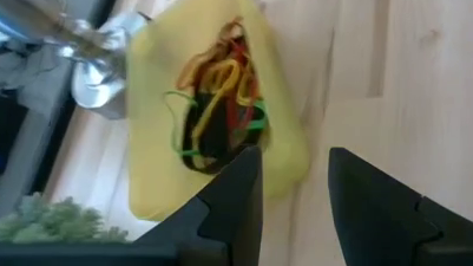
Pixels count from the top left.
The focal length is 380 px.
the shallow yellow plastic bin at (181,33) left-right relation to gripper	Left
the shallow yellow plastic bin forward separation from the gripper tips along the tool axis	0.27 metres
